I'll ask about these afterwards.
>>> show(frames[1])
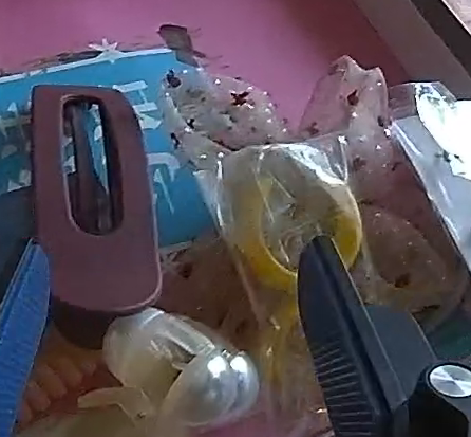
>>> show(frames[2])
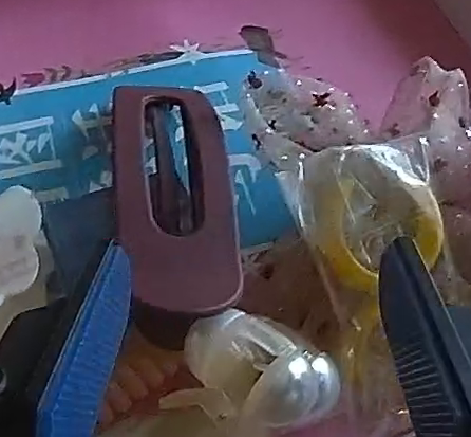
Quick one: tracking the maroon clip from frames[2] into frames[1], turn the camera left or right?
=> left
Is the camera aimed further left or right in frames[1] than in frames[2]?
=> right
